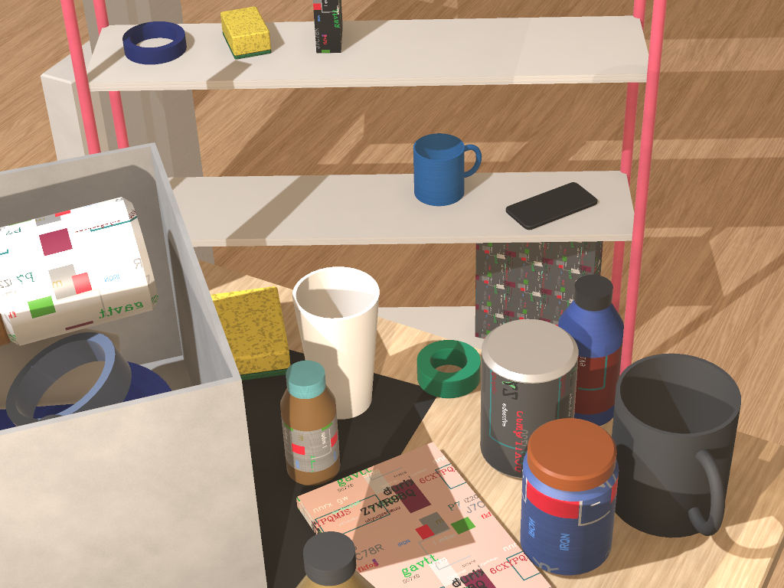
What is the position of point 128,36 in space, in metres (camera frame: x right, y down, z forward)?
(-0.421, -0.411, 2.316)

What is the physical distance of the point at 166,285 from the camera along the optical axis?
1.228 metres

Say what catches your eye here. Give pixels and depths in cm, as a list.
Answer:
- sponge (254, 331): 126.5 cm
- mug (671, 462): 105.2 cm

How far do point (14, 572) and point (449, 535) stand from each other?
32.1 cm

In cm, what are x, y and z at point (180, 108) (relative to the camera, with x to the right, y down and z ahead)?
(-38.1, -33.4, 261.1)

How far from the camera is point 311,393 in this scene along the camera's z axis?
1.102 m

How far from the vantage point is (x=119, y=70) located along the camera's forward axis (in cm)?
228.0

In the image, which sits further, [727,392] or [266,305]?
[266,305]

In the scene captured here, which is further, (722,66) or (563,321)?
(722,66)

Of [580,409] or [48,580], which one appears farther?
[580,409]

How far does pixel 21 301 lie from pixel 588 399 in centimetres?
45.3

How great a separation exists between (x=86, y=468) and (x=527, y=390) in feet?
1.118

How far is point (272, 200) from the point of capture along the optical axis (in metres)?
2.517

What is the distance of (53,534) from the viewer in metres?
0.951

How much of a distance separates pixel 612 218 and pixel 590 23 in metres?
0.329

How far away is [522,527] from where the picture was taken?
1074mm

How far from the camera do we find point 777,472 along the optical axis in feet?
3.773

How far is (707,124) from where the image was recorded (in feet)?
10.724
